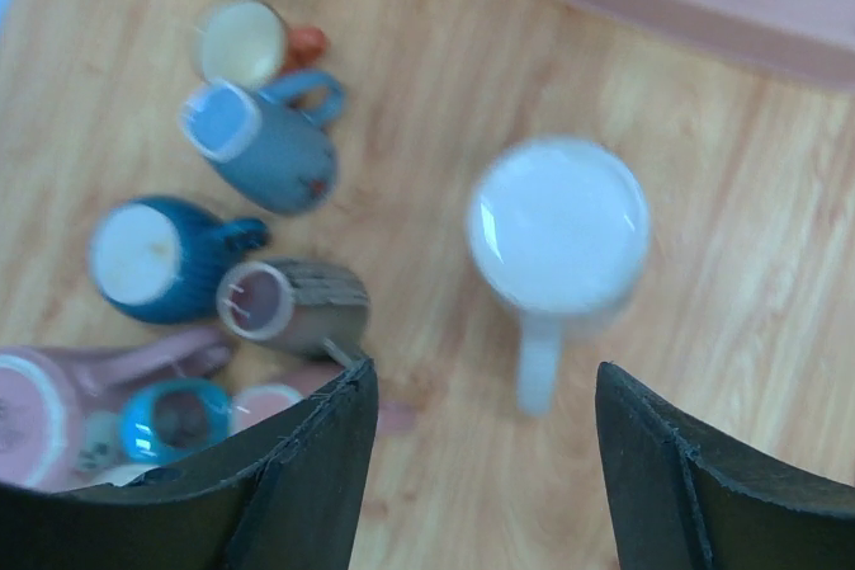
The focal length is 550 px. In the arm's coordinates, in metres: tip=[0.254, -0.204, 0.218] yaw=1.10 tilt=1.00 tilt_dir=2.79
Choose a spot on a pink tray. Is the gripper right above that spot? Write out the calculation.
Pink tray: at (830, 43)
Going straight down, the gripper lands at: (532, 370)
Offset right in the picture ≈ 0.166 m
Offset up in the picture ≈ 0.189 m
Picture right, in the arm's axes = (cos(yaw), sin(yaw)) = (cos(1.10), sin(1.10)) = (0.454, 0.891)
Picture up, in the arm's axes = (-sin(yaw), cos(yaw)) = (-0.891, 0.454)
Move = offset right · picture right + offset up · picture up = 0.166 · (0.454, 0.891) + 0.189 · (-0.891, 0.454) = (-0.093, 0.234) m
Goal = tip + move = (0.254, -0.204) + (-0.093, 0.234) = (0.161, 0.030) m
Length of the move = √((-0.093)² + 0.234²) = 0.252 m
Lined up (within 0.02 m)? 0.252 ≥ 0.02, so no
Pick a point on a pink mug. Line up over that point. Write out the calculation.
Pink mug: at (34, 400)
Going straight down, the gripper lands at: (532, 370)
Offset right in the picture ≈ -0.253 m
Offset up in the picture ≈ -0.019 m
Picture right, in the arm's axes = (cos(yaw), sin(yaw)) = (cos(1.10), sin(1.10)) = (0.454, 0.891)
Picture up, in the arm's axes = (-sin(yaw), cos(yaw)) = (-0.891, 0.454)
Move = offset right · picture right + offset up · picture up = -0.253 · (0.454, 0.891) + (-0.019) · (-0.891, 0.454) = (-0.098, -0.234) m
Goal = tip + move = (0.254, -0.204) + (-0.098, -0.234) = (0.156, -0.438) m
Length of the move = √((-0.098)² + (-0.234)²) = 0.254 m
Lined up to begin with (within 0.02 m)? 0.254 ≥ 0.02, so no
